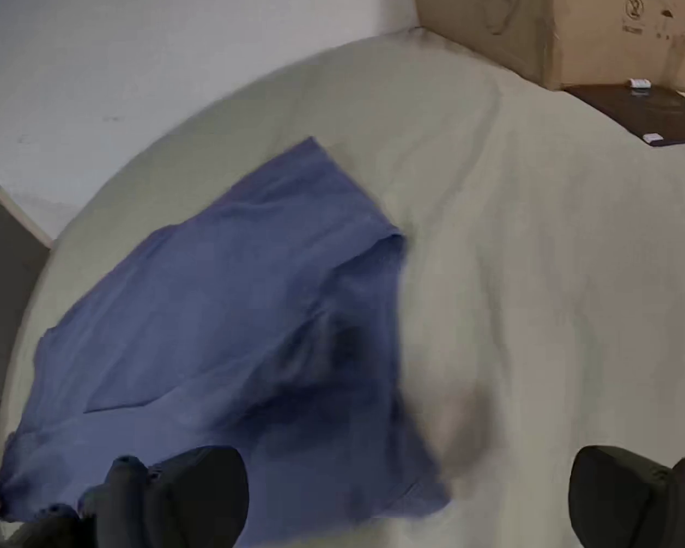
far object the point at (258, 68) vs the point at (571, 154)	the point at (258, 68)
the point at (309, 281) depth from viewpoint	21.8 centimeters
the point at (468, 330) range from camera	16.7 centimeters
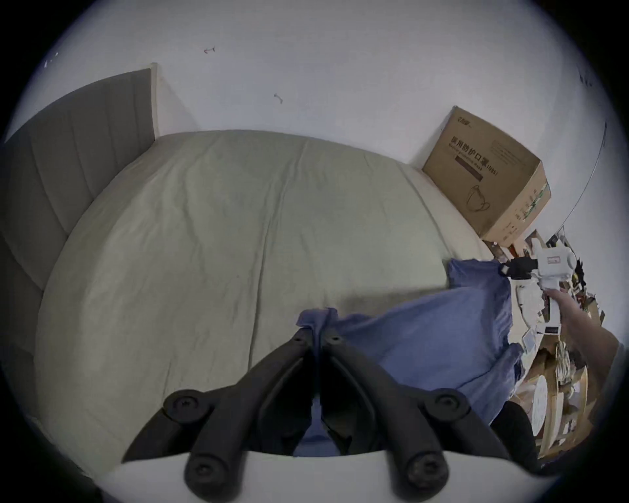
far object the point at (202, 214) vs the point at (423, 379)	the point at (202, 214)
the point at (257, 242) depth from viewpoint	31.7 centimeters
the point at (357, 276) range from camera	32.3 centimeters
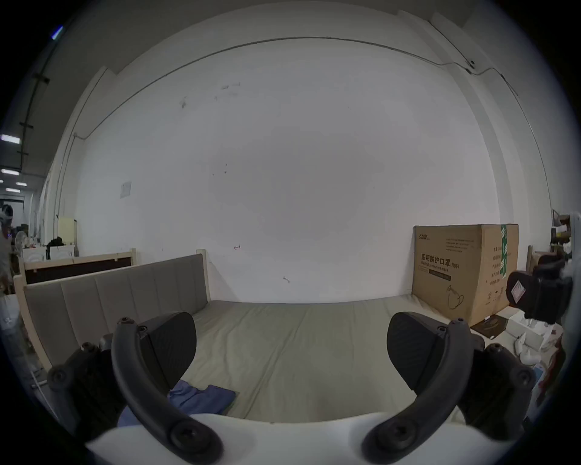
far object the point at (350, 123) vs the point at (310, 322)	the point at (350, 123)
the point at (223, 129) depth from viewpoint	115.3 centimeters
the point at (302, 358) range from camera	53.4 centimeters
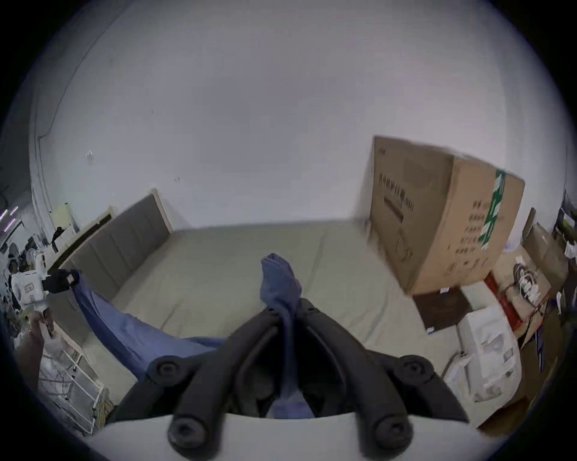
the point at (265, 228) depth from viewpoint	104.2 centimeters
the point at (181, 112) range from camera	74.9 centimeters
